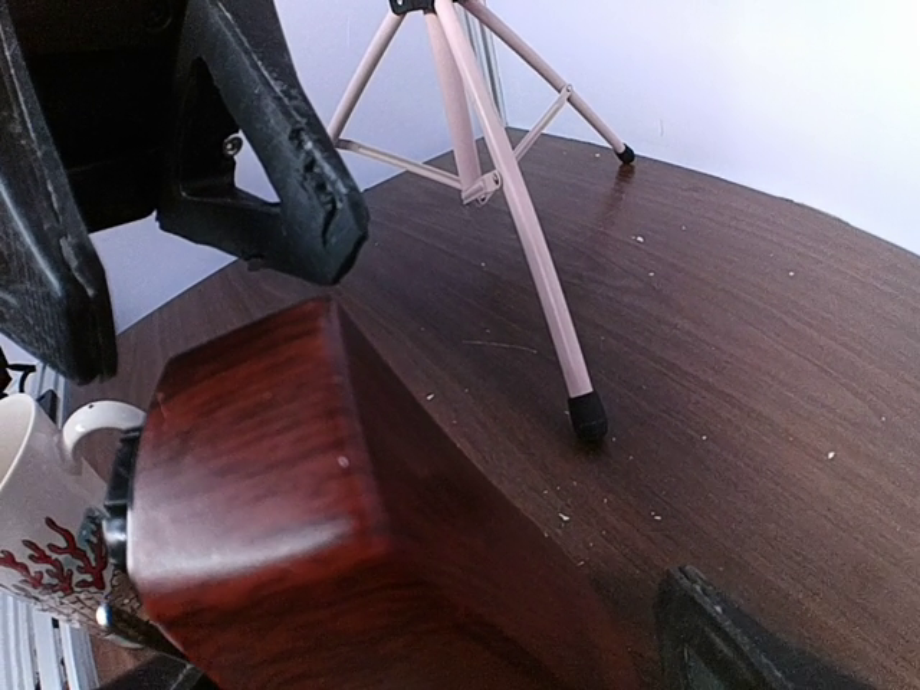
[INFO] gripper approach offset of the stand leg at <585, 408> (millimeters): 159
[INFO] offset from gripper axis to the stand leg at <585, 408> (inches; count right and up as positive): [2.5, -1.9]
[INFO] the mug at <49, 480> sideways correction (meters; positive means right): -0.181
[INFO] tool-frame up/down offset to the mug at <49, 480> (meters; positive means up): -0.028
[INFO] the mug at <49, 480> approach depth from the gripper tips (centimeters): 5.2
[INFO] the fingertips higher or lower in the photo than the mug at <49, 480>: lower
